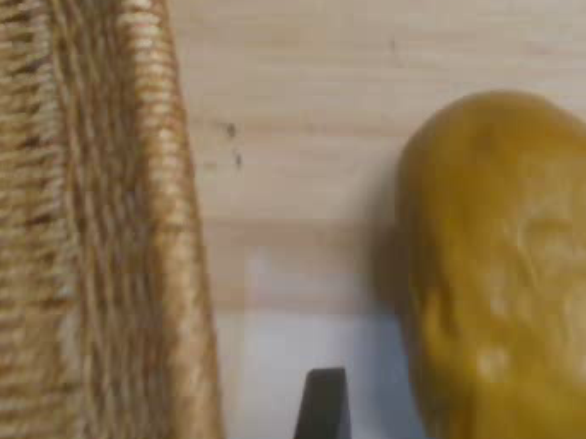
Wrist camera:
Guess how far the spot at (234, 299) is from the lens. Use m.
0.269 m.
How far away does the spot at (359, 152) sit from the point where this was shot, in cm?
27.3 cm.
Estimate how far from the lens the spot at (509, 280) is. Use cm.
21.5 cm.
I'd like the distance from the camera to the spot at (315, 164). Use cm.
27.3 cm.
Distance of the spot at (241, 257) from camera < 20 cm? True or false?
False.
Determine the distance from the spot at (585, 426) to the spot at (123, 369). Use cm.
11.2 cm.
